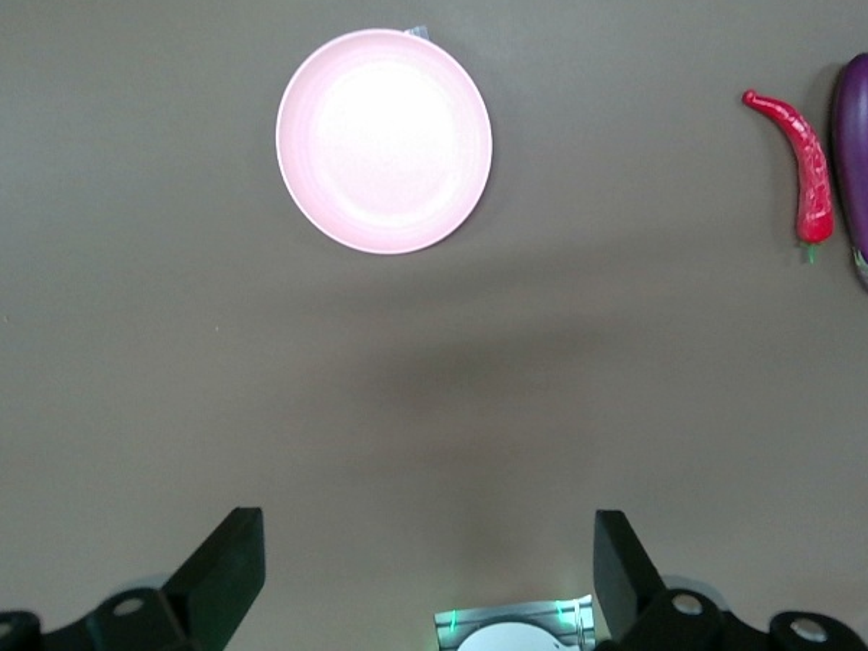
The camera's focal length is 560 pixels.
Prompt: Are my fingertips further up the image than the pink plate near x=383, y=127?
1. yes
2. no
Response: 2

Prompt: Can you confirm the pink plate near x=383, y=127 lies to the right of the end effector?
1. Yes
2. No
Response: 2

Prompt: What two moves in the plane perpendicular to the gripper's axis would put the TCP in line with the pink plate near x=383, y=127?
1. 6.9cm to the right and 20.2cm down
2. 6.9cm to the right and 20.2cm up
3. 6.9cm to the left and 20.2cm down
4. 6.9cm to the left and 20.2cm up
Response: 4

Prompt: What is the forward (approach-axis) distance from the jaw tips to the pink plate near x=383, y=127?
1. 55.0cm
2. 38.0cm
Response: 2

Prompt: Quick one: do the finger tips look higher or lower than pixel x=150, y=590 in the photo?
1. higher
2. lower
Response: 1

